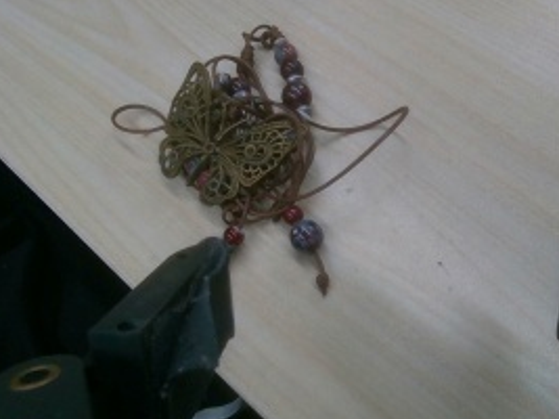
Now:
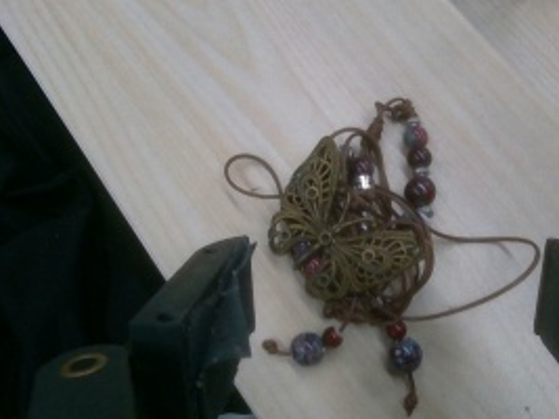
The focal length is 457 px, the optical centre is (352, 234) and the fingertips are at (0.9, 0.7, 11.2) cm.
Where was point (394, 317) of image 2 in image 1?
[288, 204]
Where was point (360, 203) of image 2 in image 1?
[236, 109]
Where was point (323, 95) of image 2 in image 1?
[199, 44]
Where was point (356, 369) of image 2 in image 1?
[266, 266]
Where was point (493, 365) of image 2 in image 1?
[397, 231]
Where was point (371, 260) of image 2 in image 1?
[253, 154]
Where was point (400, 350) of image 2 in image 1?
[297, 229]
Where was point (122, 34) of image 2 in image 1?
[8, 37]
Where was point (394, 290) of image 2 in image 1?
[284, 181]
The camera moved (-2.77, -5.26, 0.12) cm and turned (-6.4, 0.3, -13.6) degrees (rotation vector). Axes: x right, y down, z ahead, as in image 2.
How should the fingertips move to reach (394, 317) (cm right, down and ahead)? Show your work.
Same point in image 1: (288, 204)
Lens distortion: small
Corrected for the turn = (288, 204) rotated by (6.4, -0.3, 13.6) degrees = (300, 138)
Parallax in y = 138 - 317 = -179 px
Pixels from centre = 138 - 234 = -96 px
Depth = (focal length × move down - pixels from centre × move ahead) / parallax = (457 × (-5.26) - (-96) × 0.12) / (-179) = (-2403.82 - (-11.52)) / (-179) = -2392.3 / (-179) = 13.4 cm
Right of the camera = (x - centre x) × depth / focal length = (394 - 352) × 13.4 / 457 = 1.2 cm
Down from the camera = (y - centre y) × depth / focal length = (317 - 234) × 13.4 / 457 = 2.4 cm
Offset = (right, down, depth) - fingertips = (1.2, 2.4, 13.4) - (0.9, 0.7, 11.2) = (0.3, 1.7, 2.2) cm
Would closing now pinch that exact spot? no
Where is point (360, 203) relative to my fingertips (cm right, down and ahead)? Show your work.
Same point in image 1: (236, 109)
Lens distortion: small
Corrected for the turn = (236, 109) rotated by (6.4, -0.3, 13.6) degrees = (269, 27)
Parallax in y = 27 - 203 = -176 px
Pixels from centre = 27 - 234 = -207 px
Depth = (focal length × move down - pixels from centre × move ahead) / parallax = (457 × (-5.26) - (-207) × 0.12) / (-176) = (-2403.82 - (-24.84)) / (-176) = -2378.98 / (-176) = 13.5 cm
Right of the camera = (x - centre x) × depth / focal length = (360 - 352) × 13.5 / 457 = 0.2 cm
Down from the camera = (y - centre y) × depth / focal length = (203 - 234) × 13.5 / 457 = -0.9 cm
Offset = (right, down, depth) - fingertips = (0.2, -0.9, 13.5) - (0.9, 0.7, 11.2) = (-0.7, -1.6, 2.3) cm
Would closing now pinch that exact spot? no
